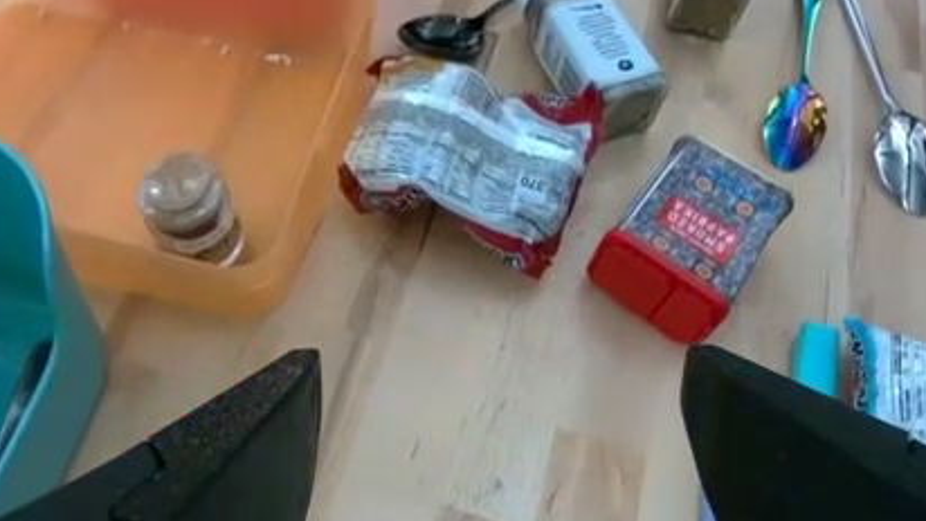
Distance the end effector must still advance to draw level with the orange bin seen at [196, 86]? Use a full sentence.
Only counting the approach direction, the orange bin seen at [196, 86] is forward of the fingertip plane by 33.7 cm.
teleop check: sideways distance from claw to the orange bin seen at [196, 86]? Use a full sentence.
The off-center distance of the orange bin seen at [196, 86] from the gripper centerline is 15.3 cm left.
